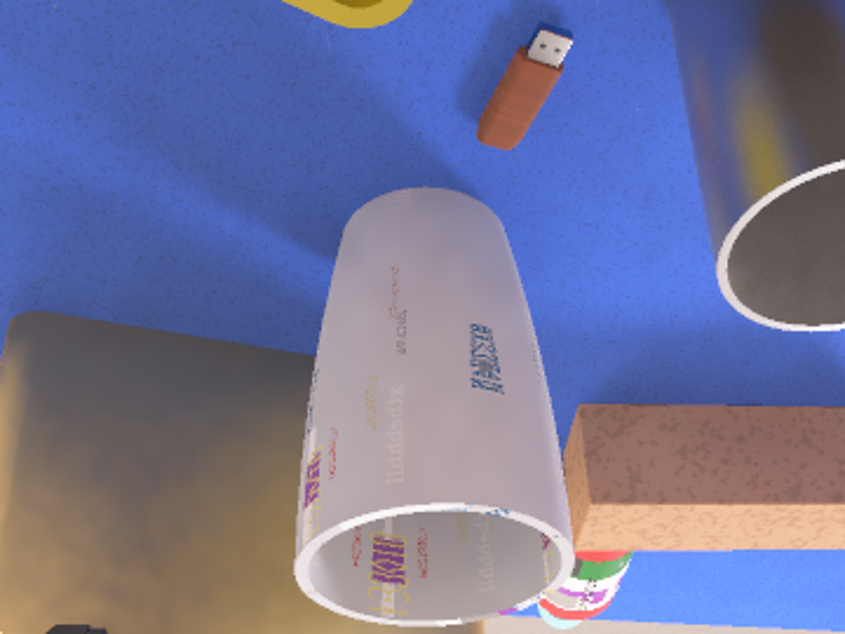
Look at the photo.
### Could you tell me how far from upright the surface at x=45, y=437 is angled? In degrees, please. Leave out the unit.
0

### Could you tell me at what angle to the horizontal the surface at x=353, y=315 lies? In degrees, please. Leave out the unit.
83

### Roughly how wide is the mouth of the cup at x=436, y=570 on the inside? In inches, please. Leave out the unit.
3

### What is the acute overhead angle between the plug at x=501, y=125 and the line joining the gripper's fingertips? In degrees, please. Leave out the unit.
65

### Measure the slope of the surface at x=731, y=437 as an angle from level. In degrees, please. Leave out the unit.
90

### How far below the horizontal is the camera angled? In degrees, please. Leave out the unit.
38

